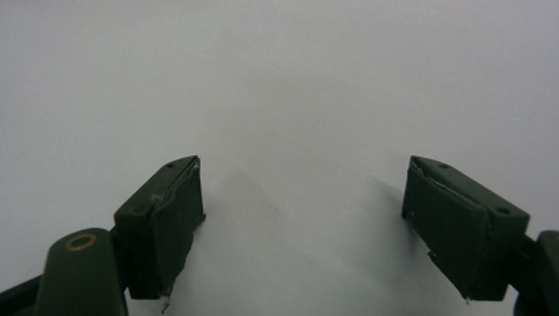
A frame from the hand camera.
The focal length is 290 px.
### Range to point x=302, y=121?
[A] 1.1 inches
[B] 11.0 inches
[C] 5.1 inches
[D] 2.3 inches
[C] 5.1 inches

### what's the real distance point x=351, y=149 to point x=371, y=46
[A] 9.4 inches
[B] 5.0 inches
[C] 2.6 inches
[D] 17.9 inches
[C] 2.6 inches

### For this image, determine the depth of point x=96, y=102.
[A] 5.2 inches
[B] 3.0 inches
[A] 5.2 inches

